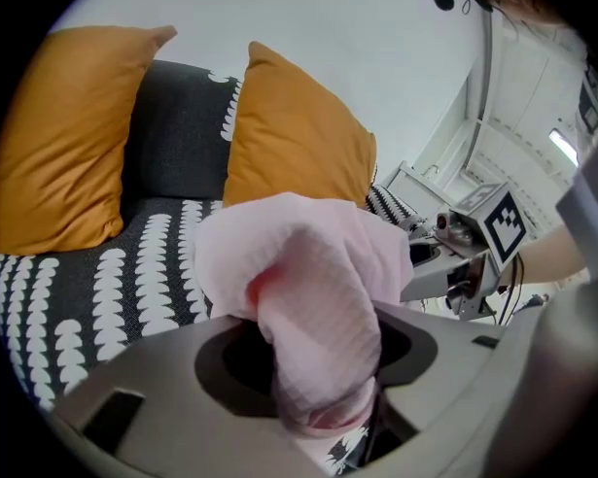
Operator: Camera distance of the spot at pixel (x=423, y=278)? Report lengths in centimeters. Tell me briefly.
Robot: Seen from the camera, the spot at pixel (x=423, y=278) lies at a depth of 11.0 cm.
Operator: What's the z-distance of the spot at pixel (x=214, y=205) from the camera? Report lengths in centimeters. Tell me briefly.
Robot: The distance between the lens and the spot at pixel (x=214, y=205) is 32.6 cm.
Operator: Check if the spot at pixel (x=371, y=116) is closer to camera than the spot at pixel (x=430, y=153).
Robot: yes
